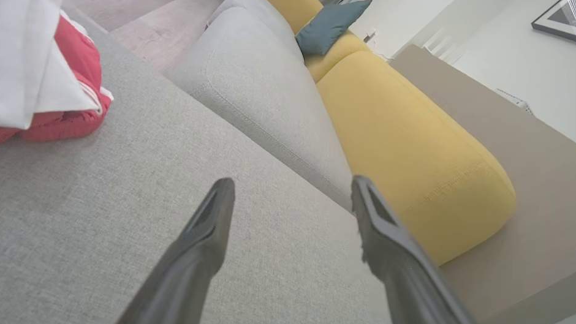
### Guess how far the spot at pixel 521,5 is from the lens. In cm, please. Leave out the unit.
169.1

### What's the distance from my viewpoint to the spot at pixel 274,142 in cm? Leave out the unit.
68.0

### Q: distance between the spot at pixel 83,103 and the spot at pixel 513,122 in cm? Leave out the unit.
125.2

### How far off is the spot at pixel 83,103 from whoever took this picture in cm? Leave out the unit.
18.5

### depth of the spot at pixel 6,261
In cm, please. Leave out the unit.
15.8

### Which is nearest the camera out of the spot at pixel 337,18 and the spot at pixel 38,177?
spot at pixel 38,177

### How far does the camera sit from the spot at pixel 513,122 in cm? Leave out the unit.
102.5

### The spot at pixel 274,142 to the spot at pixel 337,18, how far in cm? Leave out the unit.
149.6

